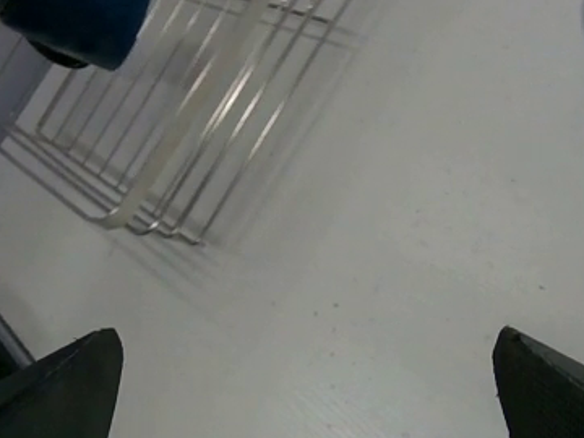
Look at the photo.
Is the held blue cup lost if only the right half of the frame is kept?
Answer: yes
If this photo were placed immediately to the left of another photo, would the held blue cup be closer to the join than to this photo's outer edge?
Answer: no
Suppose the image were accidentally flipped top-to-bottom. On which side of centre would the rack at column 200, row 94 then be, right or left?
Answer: left
